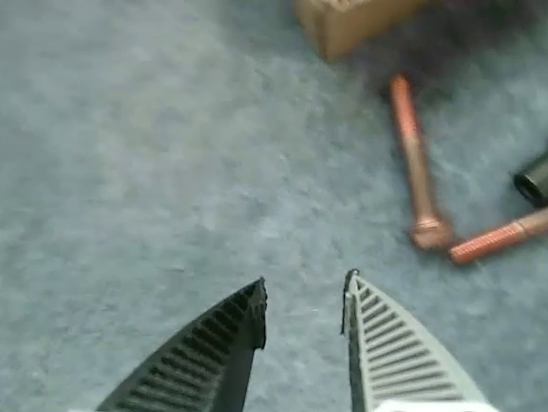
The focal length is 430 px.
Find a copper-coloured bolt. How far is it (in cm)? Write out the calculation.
Position in the image: (430, 232)
Edges: (390, 97), (435, 246)
Apparent span = √((435 − 390)² + (246 − 97)²) = 156 px
Real span ≈ 6.8 cm
Distance = focal length × real span ÷ apparent span = 430 × 6.8 ÷ 156 = 18.7 cm
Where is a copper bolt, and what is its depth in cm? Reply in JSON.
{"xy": [538, 223], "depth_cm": 17.7}
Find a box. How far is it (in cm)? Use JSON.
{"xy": [335, 24], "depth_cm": 15.1}
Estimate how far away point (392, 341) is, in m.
0.098
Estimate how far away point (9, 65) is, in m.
0.219
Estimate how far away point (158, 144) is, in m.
0.206
